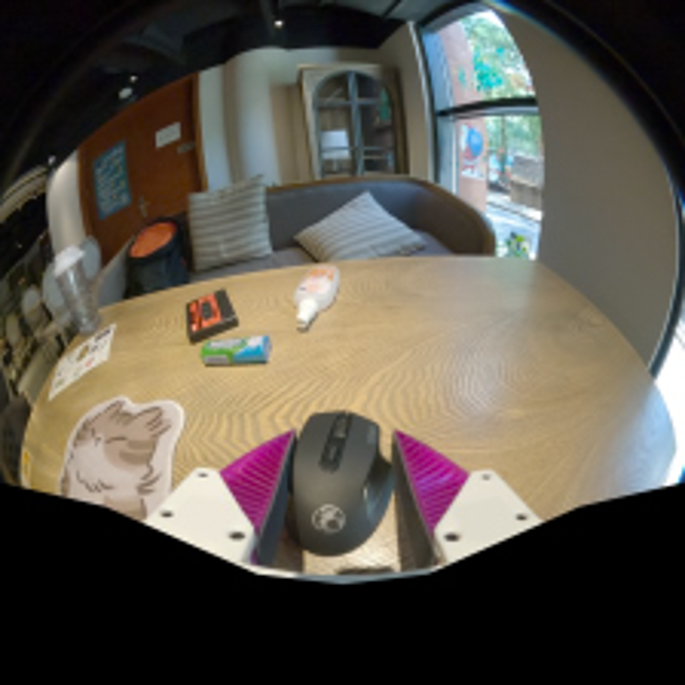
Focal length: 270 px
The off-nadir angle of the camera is 52°.
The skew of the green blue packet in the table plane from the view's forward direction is 89°.
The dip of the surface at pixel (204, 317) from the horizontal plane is 1°.
